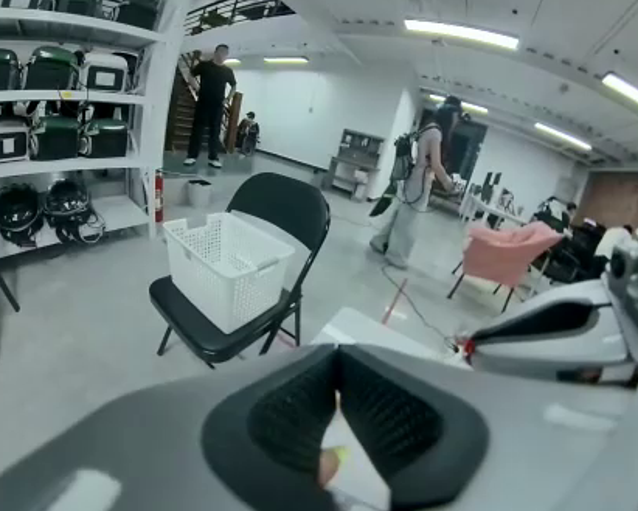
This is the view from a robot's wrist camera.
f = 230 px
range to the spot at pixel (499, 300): 1961 millimeters
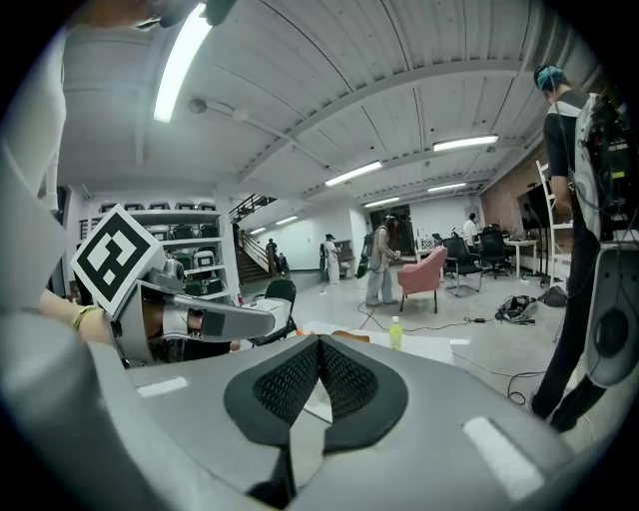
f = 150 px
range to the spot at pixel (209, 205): 2093 millimeters
